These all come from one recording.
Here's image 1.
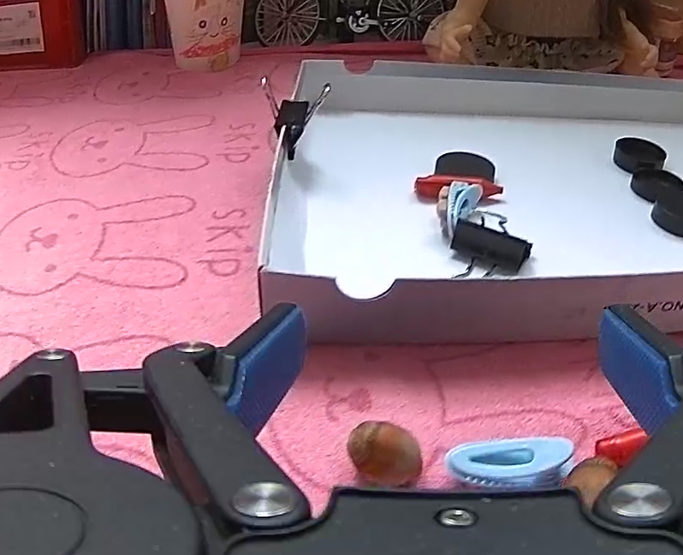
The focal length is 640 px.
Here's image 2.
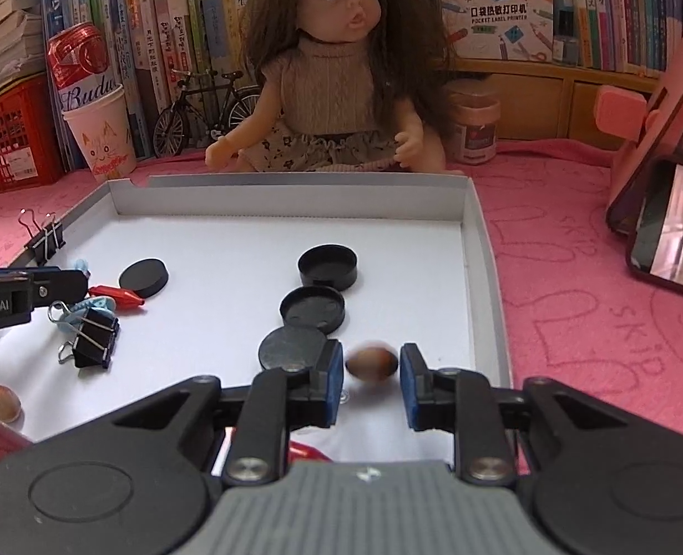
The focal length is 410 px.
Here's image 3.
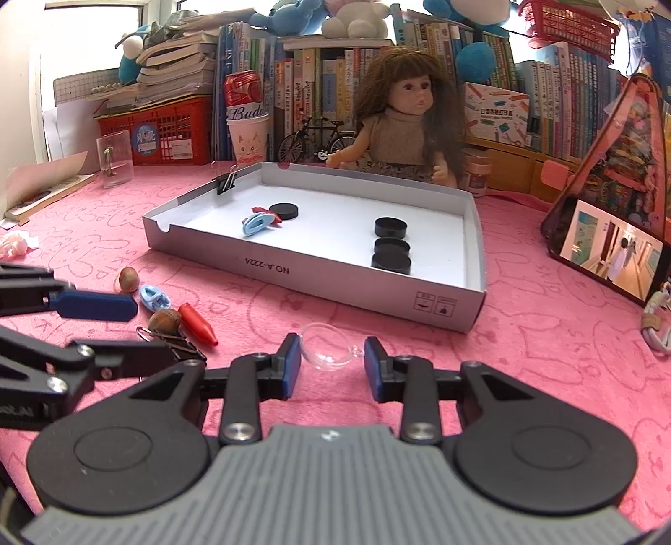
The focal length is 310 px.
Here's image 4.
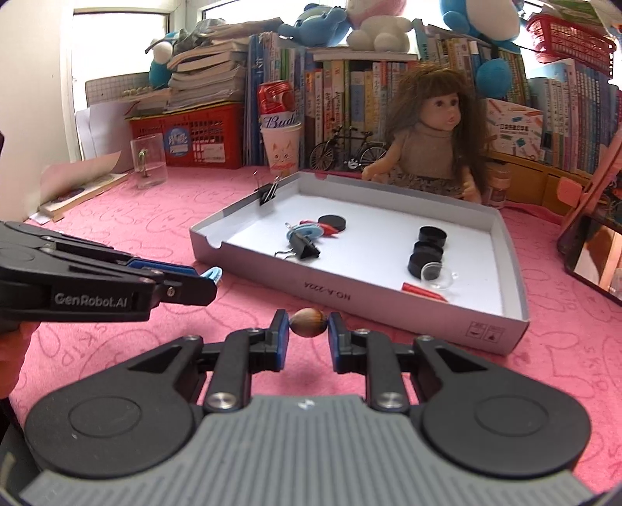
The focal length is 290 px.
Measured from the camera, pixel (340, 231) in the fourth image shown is 33.7 centimetres away.
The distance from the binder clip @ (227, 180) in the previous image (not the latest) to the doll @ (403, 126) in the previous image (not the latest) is 26.4 centimetres.
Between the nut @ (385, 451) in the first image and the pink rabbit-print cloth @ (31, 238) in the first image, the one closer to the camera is the nut.
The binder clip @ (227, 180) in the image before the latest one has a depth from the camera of 37.1 centimetres.
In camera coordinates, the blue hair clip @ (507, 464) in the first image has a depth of 19.4 centimetres.
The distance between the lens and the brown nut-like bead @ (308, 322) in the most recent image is 13.5 centimetres.
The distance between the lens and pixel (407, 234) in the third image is 32.1 centimetres.
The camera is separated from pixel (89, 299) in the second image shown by 21.5 centimetres.
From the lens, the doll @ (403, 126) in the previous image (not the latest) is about 42.3 centimetres away.
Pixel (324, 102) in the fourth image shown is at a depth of 54.2 centimetres.
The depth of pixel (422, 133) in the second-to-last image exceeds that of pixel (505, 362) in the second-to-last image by 24.6 centimetres.
